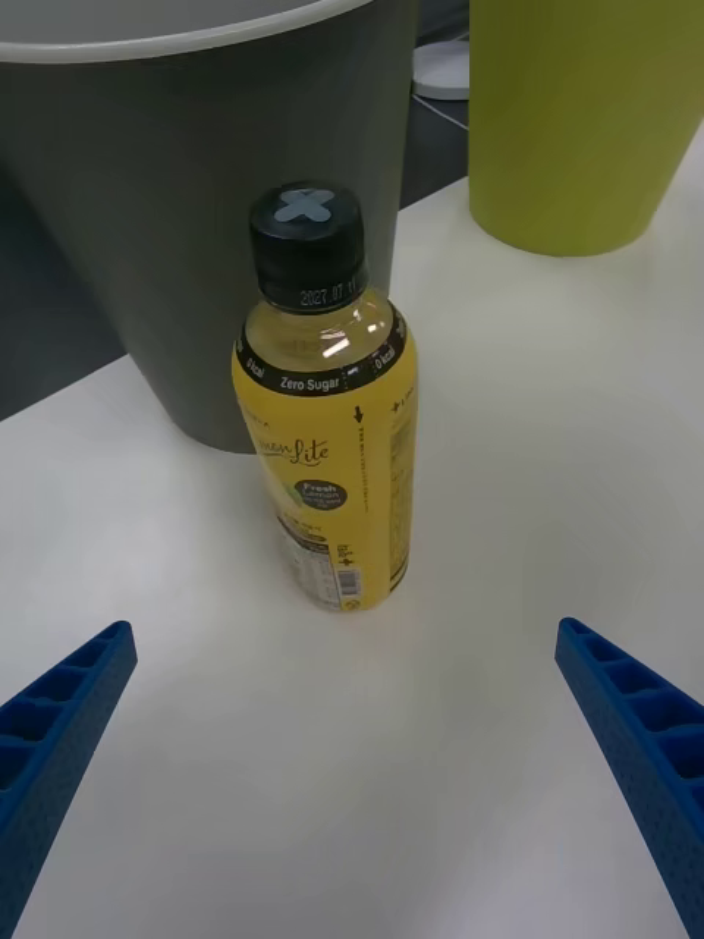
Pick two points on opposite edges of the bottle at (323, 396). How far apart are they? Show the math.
True size ~ 5.8 cm
Endpoints: (238, 396), (417, 396)
Size in pixels = 417 - 238 = 179 px
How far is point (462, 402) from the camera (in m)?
0.382
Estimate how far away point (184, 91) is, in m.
0.180
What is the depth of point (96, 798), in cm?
25.9
